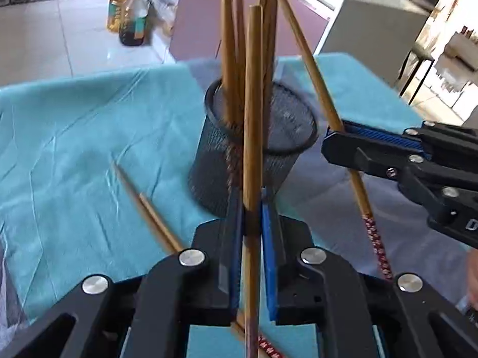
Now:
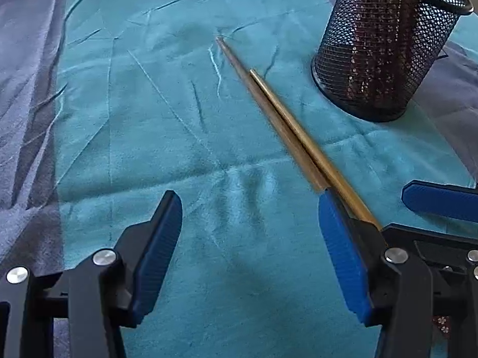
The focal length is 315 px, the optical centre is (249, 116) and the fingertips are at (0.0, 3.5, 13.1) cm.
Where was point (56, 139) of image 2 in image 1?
[11, 272]
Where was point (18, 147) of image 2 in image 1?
out of view
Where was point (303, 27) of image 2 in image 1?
[183, 137]
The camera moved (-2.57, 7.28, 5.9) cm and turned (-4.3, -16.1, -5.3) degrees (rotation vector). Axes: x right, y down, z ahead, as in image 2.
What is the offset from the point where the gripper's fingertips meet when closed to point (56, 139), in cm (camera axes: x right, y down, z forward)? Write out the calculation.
Same point in image 1: (11, 272)
Lens distortion: too large to triangulate
Depth by eye ≈ 14.8 cm
Right of the camera ≈ -10.5 cm
Down from the camera ≈ 1.2 cm
From the fingertips = (right, down, depth) − fingertips = (-10.5, 1.2, 14.8) − (0.0, 3.5, 13.1) = (-10.5, -2.3, 1.7) cm
If I closed now, would that point be between the fingertips? no
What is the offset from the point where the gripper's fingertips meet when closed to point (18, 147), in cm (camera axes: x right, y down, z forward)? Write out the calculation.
Same point in image 1: out of view, so can't triangulate
Depth by eye ≈ 13.8 cm
Right of the camera ≈ -12.7 cm
Down from the camera ≈ 1.7 cm
From the fingertips = (right, down, depth) − fingertips = (-12.7, 1.7, 13.8) − (0.0, 3.5, 13.1) = (-12.7, -1.8, 0.7) cm
If I closed now, would that point be between the fingertips? no
